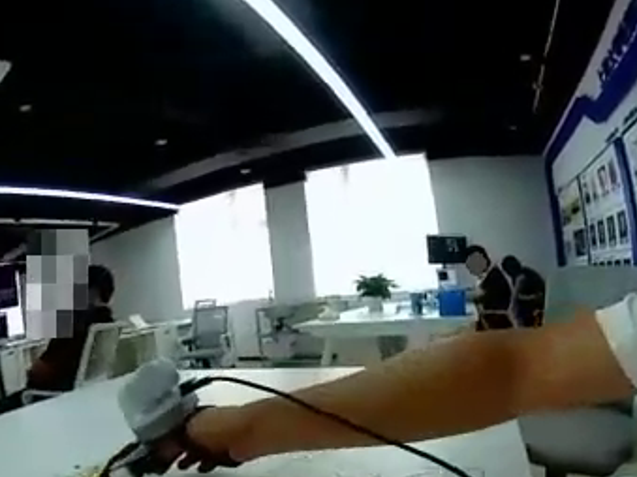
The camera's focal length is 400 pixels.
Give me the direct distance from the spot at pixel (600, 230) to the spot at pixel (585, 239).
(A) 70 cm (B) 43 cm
(B)

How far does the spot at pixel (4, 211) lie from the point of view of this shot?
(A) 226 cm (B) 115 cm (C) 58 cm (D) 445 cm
(D)

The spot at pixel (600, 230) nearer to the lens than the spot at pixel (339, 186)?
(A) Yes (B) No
(A)

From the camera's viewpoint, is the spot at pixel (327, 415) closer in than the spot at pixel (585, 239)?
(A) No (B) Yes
(B)

